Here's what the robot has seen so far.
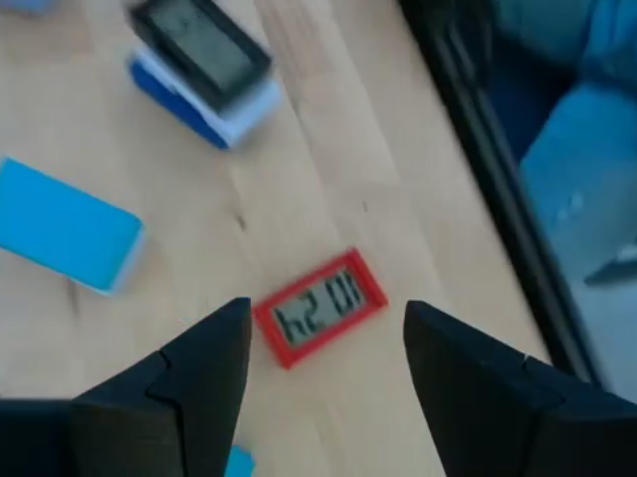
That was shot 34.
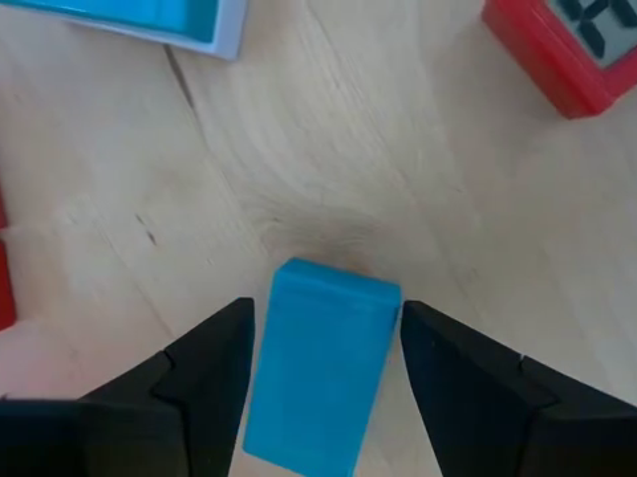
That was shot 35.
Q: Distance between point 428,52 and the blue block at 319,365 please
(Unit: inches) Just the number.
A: 3.4
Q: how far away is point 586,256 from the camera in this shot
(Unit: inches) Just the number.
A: 4.6
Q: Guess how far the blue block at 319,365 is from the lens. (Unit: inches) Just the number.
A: 4.5
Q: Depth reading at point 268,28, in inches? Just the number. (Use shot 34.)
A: 10.1
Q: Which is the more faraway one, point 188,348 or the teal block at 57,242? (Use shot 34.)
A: teal block at 57,242
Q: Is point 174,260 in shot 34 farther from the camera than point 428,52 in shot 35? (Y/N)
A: Y
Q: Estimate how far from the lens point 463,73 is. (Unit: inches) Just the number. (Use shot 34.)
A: 11.1
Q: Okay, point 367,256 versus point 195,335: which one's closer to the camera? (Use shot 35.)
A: point 195,335
